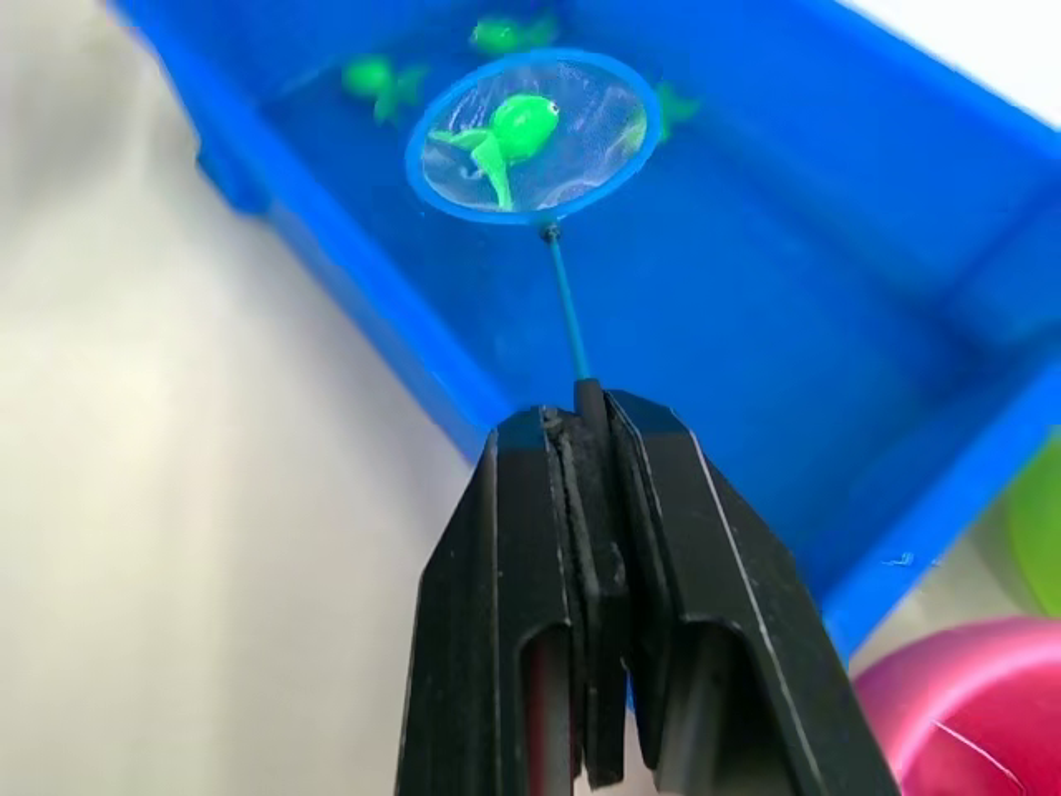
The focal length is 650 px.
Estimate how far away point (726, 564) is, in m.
0.060
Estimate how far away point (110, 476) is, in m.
0.232
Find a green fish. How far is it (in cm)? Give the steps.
Pixel: (504, 130)
Edges: (478, 165), (547, 98)
Size in the image = √((547 - 478)² + (165 - 98)²) = 96 px
Actual size ≈ 3.1 cm
Distance from the camera = focal length · actual size / size in the image = 650 · 3.1 / 96 = 21.0 cm
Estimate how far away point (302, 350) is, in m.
0.258
